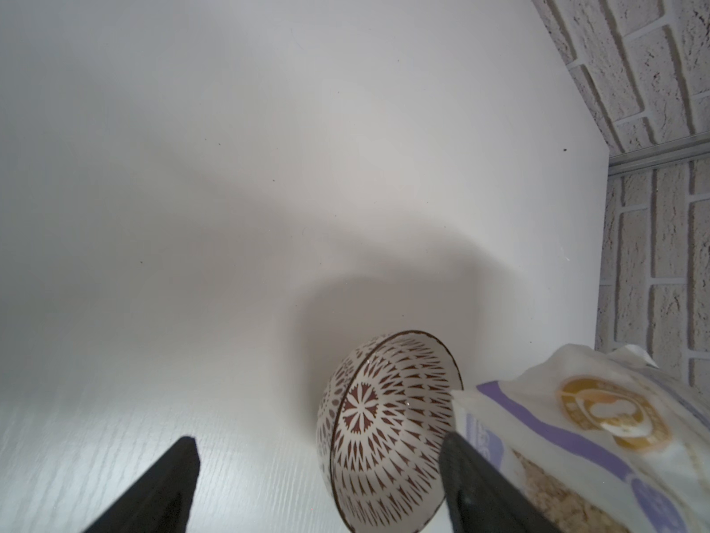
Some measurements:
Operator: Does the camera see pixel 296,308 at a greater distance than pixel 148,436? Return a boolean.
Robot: true
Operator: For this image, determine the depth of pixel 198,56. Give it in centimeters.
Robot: ~16.1 centimeters
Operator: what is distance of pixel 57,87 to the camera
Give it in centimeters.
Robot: ~12.1 centimeters
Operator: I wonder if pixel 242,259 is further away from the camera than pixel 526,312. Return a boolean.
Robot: false
